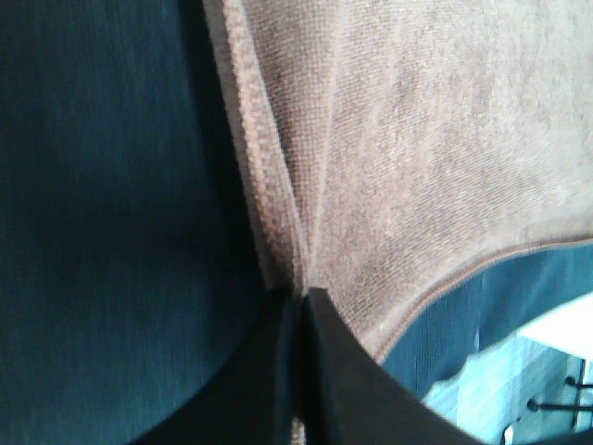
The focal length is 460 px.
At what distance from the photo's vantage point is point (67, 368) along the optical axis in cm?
11.7

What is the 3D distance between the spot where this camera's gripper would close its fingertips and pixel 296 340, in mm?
15

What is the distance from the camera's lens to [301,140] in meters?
0.13

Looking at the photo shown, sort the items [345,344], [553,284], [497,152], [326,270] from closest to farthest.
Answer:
[345,344]
[326,270]
[497,152]
[553,284]

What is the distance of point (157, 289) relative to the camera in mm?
128

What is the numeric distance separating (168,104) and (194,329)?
2.60 inches

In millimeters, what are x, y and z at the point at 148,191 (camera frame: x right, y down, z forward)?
(-39, -3, 121)

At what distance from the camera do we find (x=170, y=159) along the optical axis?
12.4 centimetres

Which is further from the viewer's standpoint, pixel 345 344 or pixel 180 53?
pixel 180 53

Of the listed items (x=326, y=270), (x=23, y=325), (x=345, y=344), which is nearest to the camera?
(x=345, y=344)

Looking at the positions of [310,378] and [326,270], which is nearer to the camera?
[310,378]

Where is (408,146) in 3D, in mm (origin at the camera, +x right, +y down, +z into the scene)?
(43, -21, 174)

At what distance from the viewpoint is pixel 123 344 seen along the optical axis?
125mm

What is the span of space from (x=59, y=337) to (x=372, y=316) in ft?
0.34

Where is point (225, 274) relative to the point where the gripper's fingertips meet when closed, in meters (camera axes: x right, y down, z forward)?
(-0.021, -0.009, 0.020)

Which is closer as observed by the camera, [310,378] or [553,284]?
[310,378]

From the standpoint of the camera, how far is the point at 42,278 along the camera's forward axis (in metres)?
0.11

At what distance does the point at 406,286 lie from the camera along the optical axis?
18.2 centimetres

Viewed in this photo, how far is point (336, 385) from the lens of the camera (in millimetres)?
75

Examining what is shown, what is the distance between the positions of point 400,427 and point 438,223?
5.50 inches

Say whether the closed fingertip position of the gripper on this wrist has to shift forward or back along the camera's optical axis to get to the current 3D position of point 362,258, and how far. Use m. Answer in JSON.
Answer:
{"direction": "forward", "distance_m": 0.044}

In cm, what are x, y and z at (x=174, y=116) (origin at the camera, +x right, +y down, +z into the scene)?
(-3.2, -2.3, 12.2)

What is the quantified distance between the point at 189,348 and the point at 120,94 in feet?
0.25

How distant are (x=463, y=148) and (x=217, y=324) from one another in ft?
0.41

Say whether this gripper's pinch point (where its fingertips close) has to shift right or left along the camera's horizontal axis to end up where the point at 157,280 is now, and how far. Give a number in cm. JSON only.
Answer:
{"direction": "left", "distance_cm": 3.8}

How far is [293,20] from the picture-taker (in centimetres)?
12.8

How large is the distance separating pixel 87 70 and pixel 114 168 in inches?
0.93
